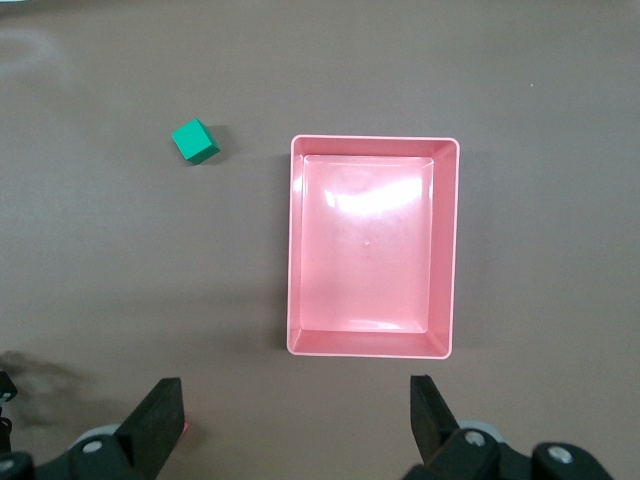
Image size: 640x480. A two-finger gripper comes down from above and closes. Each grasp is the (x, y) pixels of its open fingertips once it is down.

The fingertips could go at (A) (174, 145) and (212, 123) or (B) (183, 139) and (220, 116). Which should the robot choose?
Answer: A

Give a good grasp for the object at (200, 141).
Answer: [[180, 124], [217, 161]]

